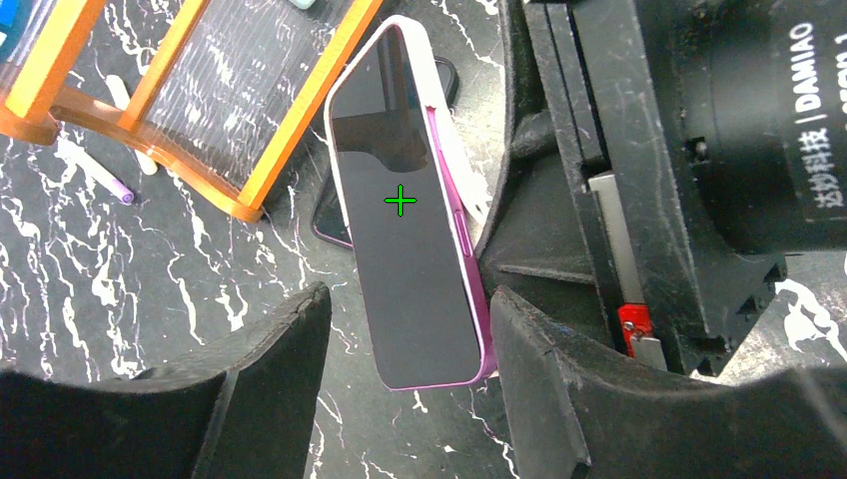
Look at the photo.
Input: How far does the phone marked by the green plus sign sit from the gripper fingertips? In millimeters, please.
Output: 45 mm
